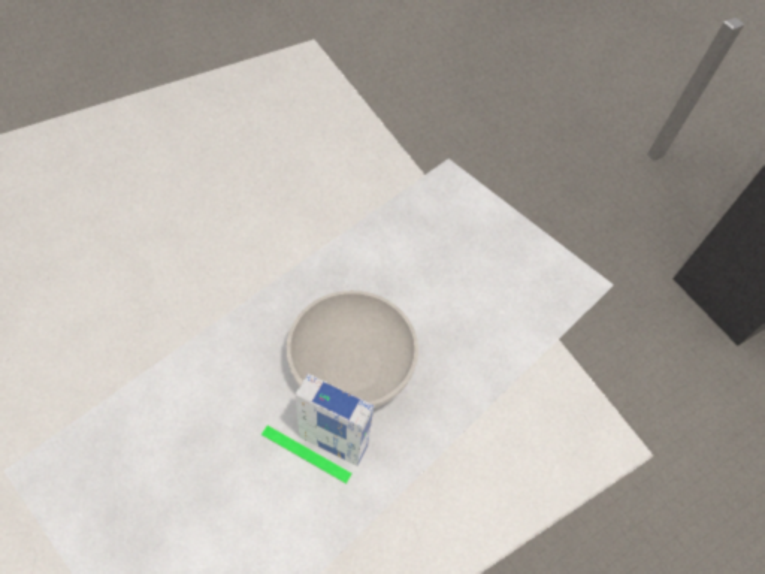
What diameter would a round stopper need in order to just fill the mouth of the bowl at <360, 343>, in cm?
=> 12.7
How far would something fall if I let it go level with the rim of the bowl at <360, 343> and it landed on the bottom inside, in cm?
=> 4.3
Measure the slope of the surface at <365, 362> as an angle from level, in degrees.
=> 0
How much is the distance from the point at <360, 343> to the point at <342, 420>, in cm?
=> 16.3
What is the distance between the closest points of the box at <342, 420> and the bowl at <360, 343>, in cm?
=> 0.5
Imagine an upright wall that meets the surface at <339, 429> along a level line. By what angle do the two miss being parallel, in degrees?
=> 0
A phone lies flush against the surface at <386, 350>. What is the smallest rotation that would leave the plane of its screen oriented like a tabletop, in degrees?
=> 31
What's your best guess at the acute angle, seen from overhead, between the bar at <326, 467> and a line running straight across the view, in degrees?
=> 29
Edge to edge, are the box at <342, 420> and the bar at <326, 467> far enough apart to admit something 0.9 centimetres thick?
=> No
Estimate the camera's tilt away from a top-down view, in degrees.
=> 33
